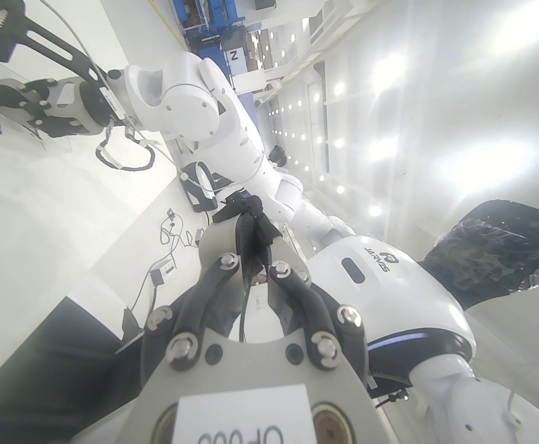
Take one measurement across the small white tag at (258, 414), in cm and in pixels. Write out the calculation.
Actual span ≈ 3.5 cm
Edges: (177, 414), (310, 414)
Span in the image = 310 - 177 = 133 px
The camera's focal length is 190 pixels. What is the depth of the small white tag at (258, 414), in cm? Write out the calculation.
Depth = focal length * actual span / span in the image = 190 * 3.5 / 133 = 5.0 cm
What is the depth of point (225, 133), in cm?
28.9
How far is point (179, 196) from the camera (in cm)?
242.6
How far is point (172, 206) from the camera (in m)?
2.151
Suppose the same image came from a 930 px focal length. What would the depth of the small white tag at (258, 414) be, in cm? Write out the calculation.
Depth = focal length * actual span / span in the image = 930 * 3.5 / 133 = 24.5 cm
